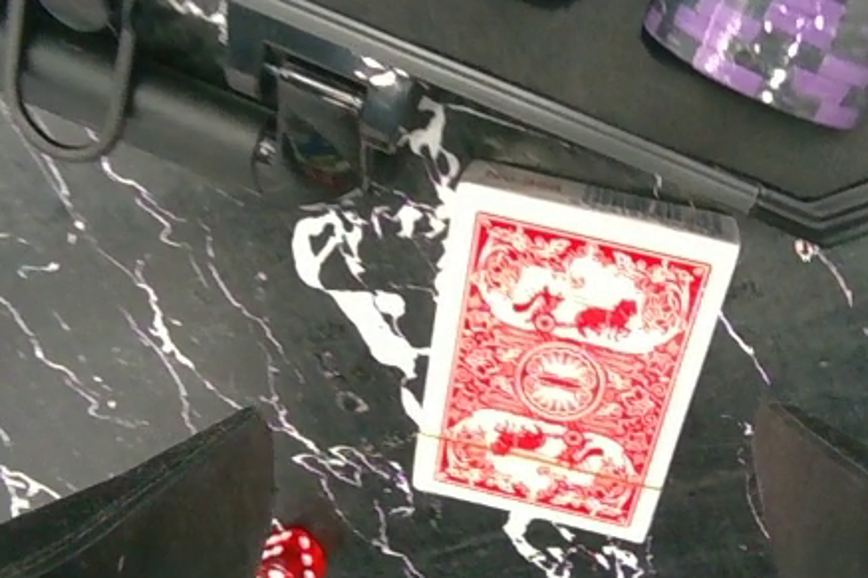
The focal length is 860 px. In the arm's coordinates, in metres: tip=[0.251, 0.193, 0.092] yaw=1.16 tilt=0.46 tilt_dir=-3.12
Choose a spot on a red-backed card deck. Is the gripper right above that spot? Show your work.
Red-backed card deck: pixel (586, 267)
Where the gripper would land: (566, 286)
Offset right in the picture ≈ 0.005 m
Offset up in the picture ≈ 0.006 m
Picture right, in the arm's axes = (cos(yaw), sin(yaw)) = (cos(1.16), sin(1.16)) = (0.399, 0.917)
Picture up, in the arm's axes = (-sin(yaw), cos(yaw)) = (-0.917, 0.399)
Move = offset right · picture right + offset up · picture up = 0.005 · (0.399, 0.917) + 0.006 · (-0.917, 0.399) = (-0.004, 0.007) m
Target = tip + move = (0.251, 0.193) + (-0.004, 0.007) = (0.247, 0.200) m
Length of the move = √((-0.004)² + 0.007²) = 0.008 m
Lined up (within 0.02 m)? 0.008 < 0.02, so yes
